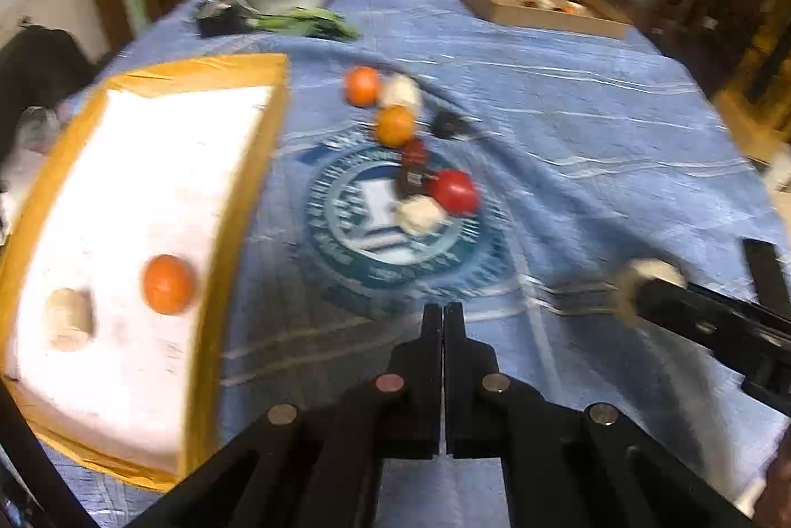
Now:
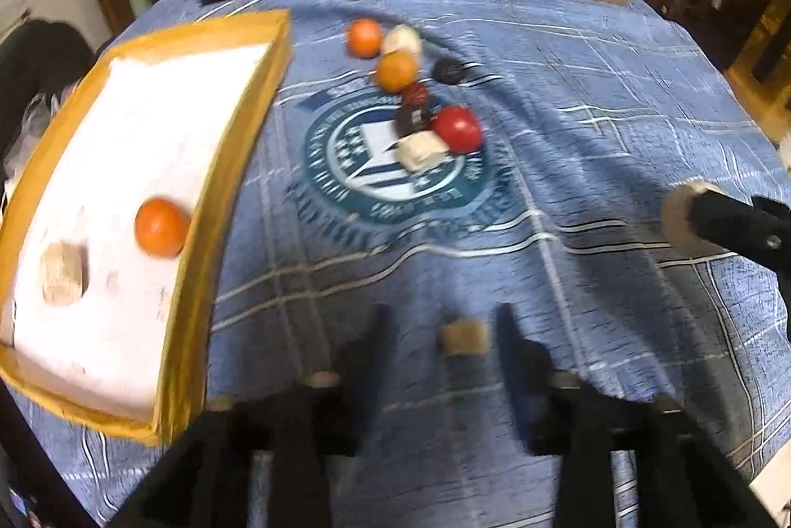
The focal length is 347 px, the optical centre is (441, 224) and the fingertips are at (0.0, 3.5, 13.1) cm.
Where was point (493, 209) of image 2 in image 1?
[489, 273]
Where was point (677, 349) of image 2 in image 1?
[657, 402]
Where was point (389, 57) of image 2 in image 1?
[387, 112]
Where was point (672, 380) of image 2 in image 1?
[651, 429]
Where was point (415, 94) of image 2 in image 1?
[413, 152]
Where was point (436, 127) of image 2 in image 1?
[434, 191]
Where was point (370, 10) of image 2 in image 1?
[368, 57]
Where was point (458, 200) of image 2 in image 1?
[455, 265]
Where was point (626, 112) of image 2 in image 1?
[620, 163]
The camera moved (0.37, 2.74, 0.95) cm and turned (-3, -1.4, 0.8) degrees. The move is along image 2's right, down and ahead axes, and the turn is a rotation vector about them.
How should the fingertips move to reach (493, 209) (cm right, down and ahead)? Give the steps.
In image 1: (489, 273)
Lens distortion: small
Corrected for the turn = (489, 273) rotated by (3, 1.4, -0.8) degrees = (498, 254)
Parallax in y = 254 − 209 = 45 px
Pixels from centre = 254 − 224 = 30 px
Depth = (focal length × move down − pixels from centre × move ahead) ÷ parallax = (347 × 2.74 − 30 × 0.95) ÷ 45 = (950.78 − 28.5) ÷ 45 = 922.28 ÷ 45 = 20.5 cm
Right of the camera = (x − centre x) × depth ÷ focal length = (493 − 441) × 20.5 ÷ 347 = 3.1 cm
Down from the camera = (y − centre y) × depth ÷ focal length = (209 − 224) × 20.5 ÷ 347 = -0.9 cm
Offset = (right, down, depth) − fingertips = (3.1, -0.9, 20.5) − (0.0, 3.5, 13.1) = (3.1, -4.4, 7.4) cm
Between the fingers? no
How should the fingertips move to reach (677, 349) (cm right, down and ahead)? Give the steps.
In image 1: (657, 402)
Lens distortion: too large to triangulate
Depth by eye ≈ 15.4 cm
Right of the camera ≈ 13.4 cm
Down from the camera ≈ 7.1 cm
Offset = (right, down, depth) − fingertips = (13.4, 7.1, 15.4) − (0.0, 3.5, 13.1) = (13.4, 3.6, 2.3) cm
Between the fingers? no
